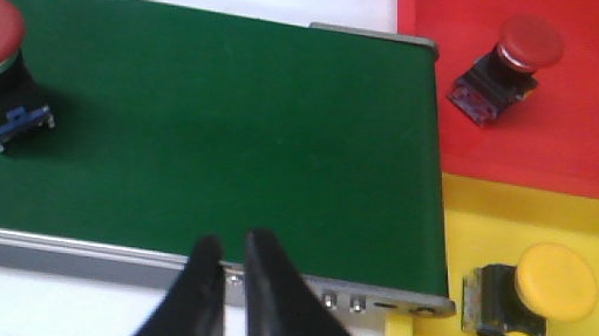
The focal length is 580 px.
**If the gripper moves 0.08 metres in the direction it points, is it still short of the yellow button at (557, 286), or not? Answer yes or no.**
Yes

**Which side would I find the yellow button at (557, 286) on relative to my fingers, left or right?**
Looks like right.

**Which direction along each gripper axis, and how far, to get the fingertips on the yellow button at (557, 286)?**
You'd move 0.149 metres right, 0.098 metres down and 0.132 metres forward.

